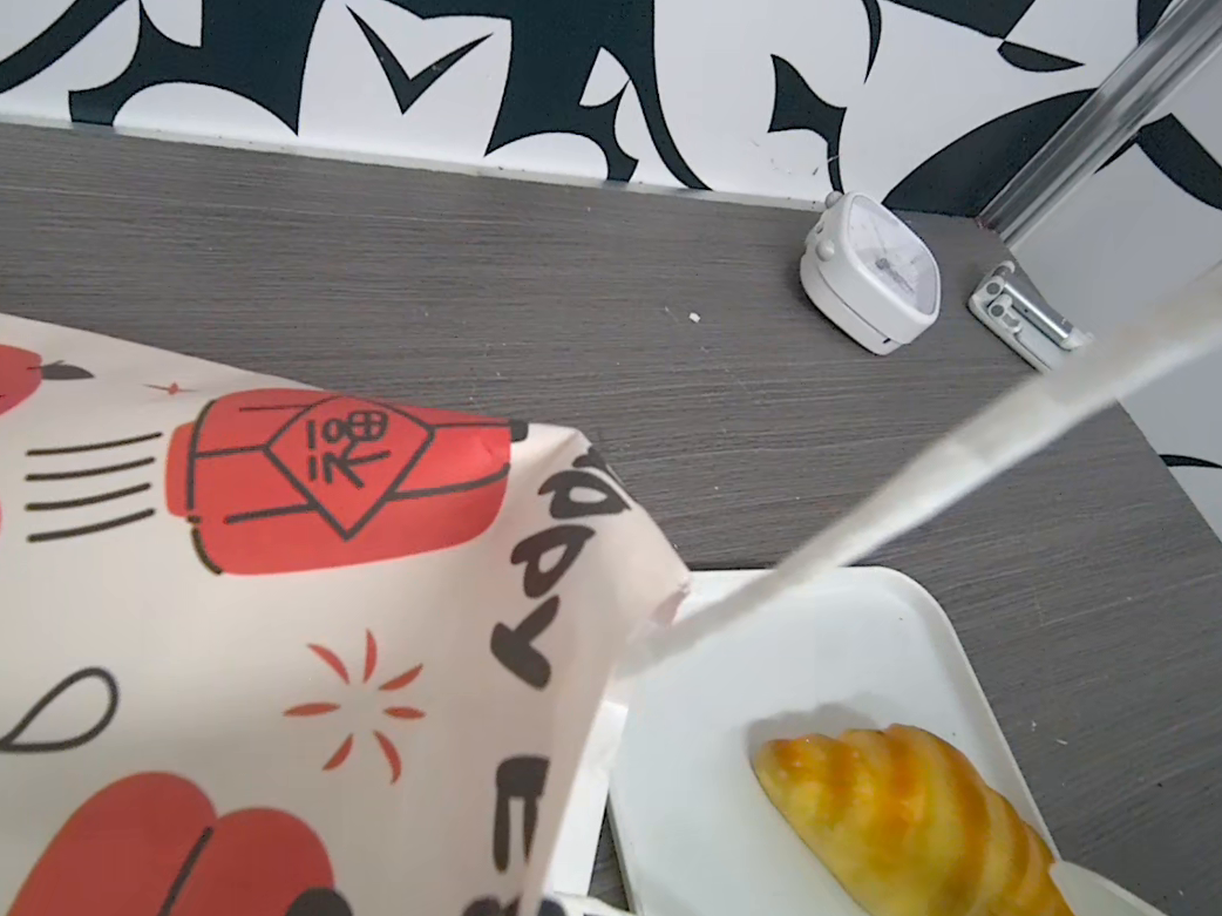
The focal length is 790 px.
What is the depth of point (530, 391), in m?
0.411
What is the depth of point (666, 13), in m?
0.482
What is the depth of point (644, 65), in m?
0.505
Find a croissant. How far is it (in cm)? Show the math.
Position in the image: (911, 830)
Opposite edges: (856, 900), (983, 781)
Apparent size = √((983 − 856)² + (900 − 781)²) = 174 px
Real size ≈ 6.6 cm
Depth = focal length × real size / apparent size = 790 × 6.6 / 174 = 30.0 cm
